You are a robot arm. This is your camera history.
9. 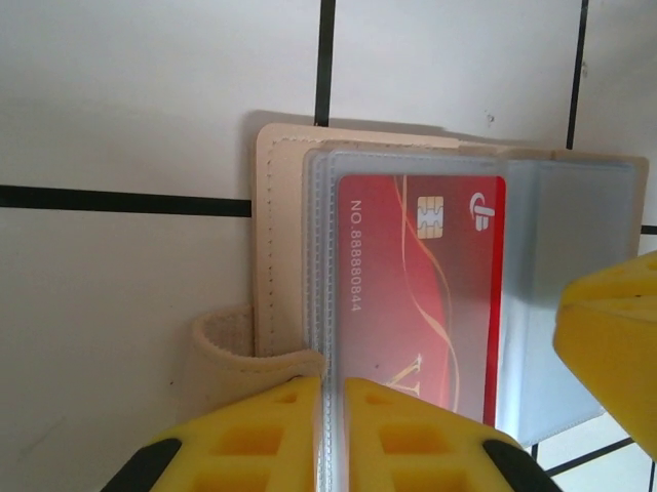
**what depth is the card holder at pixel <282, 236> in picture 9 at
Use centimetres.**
About 10 centimetres.

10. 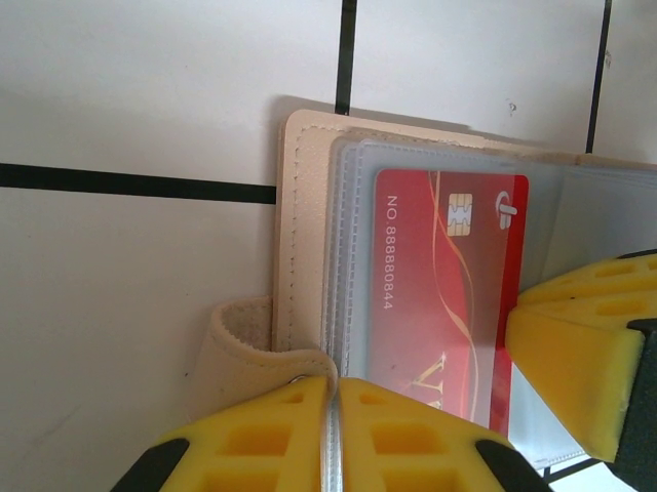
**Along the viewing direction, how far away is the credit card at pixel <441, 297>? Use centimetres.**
About 11 centimetres.

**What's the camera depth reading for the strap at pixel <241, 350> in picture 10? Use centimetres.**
About 8 centimetres.

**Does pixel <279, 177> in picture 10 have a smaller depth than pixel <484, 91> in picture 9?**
Yep.

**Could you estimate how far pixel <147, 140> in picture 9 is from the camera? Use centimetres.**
About 8 centimetres.

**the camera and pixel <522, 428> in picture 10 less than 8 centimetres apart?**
Nope.

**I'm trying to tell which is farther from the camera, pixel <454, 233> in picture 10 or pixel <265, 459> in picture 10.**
Pixel <454, 233> in picture 10.

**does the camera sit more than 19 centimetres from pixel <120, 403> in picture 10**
Nope.

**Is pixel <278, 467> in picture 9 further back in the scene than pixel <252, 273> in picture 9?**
Nope.

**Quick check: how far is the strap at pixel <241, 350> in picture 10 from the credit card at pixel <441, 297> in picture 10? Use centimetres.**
About 5 centimetres.

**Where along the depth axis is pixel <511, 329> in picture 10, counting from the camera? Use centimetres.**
About 12 centimetres.

